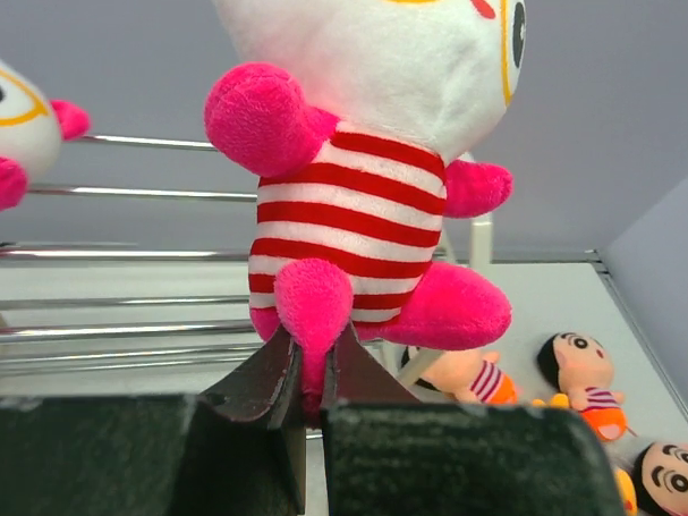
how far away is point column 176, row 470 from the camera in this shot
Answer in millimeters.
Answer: about 31 mm
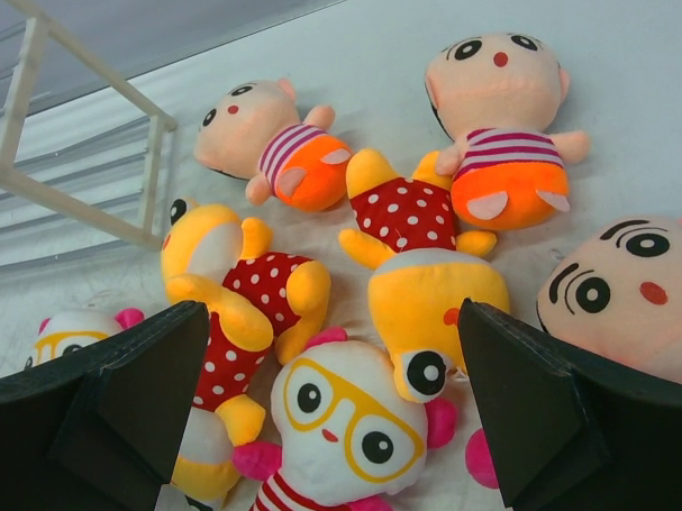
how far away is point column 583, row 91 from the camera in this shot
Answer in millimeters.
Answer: about 402 mm
